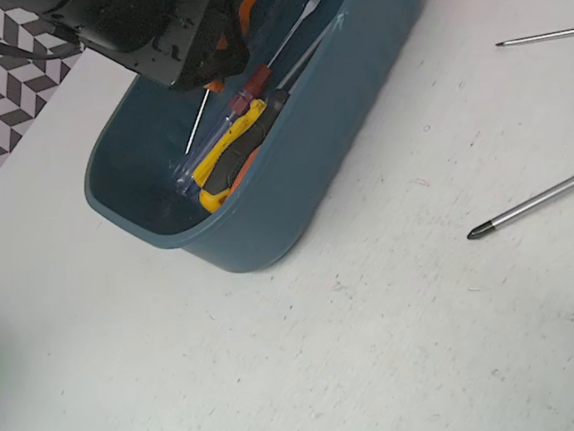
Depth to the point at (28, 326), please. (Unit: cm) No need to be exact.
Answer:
It's roughly 41 cm from the lens.
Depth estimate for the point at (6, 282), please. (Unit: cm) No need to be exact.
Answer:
46 cm, roughly.
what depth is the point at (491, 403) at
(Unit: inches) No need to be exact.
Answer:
About 9 in from the camera.
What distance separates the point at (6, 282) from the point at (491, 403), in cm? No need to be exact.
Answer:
It's about 39 cm.
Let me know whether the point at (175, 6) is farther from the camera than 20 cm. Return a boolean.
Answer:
true
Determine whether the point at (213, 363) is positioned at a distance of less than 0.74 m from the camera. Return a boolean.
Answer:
true
